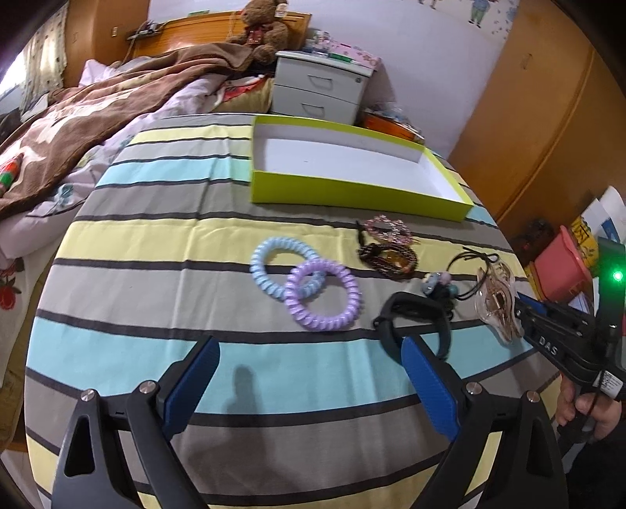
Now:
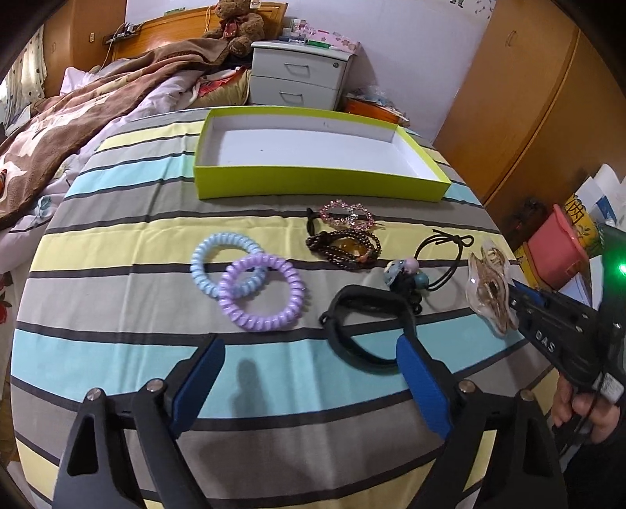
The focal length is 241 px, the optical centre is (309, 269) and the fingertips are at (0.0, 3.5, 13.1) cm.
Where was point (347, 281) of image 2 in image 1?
[394, 288]
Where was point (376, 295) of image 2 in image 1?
[420, 301]
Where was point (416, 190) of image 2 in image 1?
[443, 210]
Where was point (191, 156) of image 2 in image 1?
[239, 159]
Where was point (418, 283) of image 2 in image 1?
[451, 293]
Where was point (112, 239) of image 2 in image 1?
[159, 233]
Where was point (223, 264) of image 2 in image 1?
[282, 267]
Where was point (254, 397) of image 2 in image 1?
[317, 392]
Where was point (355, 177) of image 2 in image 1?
[392, 195]
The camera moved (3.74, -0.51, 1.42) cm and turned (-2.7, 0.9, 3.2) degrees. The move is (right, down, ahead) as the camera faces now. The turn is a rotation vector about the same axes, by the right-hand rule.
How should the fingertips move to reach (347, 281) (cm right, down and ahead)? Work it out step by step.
Same point in image 1: (394, 288)
Lens distortion: too large to triangulate
Depth by eye ≈ 17.5 cm
Right of the camera = (x - centre x) × depth / focal length = (347 - 309) × 17.5 / 241 = 2.8 cm
Down from the camera = (y - centre y) × depth / focal length = (281 - 269) × 17.5 / 241 = 0.9 cm
Offset = (right, down, depth) - fingertips = (2.8, 0.9, 17.5) - (0.0, 3.5, 13.1) = (2.8, -2.6, 4.4) cm
Between the fingers? no
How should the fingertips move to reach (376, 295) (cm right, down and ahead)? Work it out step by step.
Same point in image 1: (420, 301)
Lens distortion: too large to triangulate
Depth by eye ≈ 15.3 cm
Right of the camera ≈ 4.4 cm
Down from the camera ≈ 1.7 cm
Offset = (right, down, depth) - fingertips = (4.4, 1.7, 15.3) - (0.0, 3.5, 13.1) = (4.4, -1.8, 2.2) cm
Between the fingers? no
